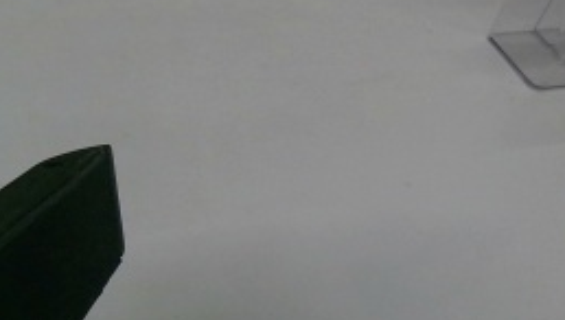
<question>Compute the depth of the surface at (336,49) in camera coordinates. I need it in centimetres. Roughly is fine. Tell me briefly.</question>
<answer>Close to 29 centimeters.</answer>
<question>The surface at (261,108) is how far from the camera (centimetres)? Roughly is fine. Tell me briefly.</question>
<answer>Somewhere near 25 centimeters.</answer>
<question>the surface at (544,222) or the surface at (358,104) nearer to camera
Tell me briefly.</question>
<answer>The surface at (544,222), it seems.</answer>
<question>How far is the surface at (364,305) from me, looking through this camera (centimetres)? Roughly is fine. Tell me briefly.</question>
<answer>The surface at (364,305) sits about 18 centimeters away.</answer>
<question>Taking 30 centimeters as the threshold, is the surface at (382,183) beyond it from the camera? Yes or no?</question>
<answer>No</answer>
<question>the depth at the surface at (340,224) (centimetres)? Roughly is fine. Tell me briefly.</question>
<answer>The depth is 21 centimeters.</answer>
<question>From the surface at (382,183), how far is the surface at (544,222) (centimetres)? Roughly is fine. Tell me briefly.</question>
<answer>Roughly 8 centimeters in a straight line.</answer>
